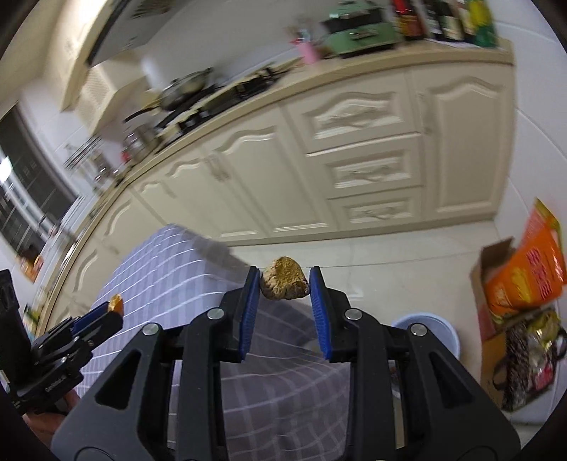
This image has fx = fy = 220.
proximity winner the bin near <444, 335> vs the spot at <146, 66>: bin near <444, 335>
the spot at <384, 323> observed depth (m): 0.734
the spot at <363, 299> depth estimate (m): 0.851
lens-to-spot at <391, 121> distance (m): 0.572
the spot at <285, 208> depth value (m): 1.015
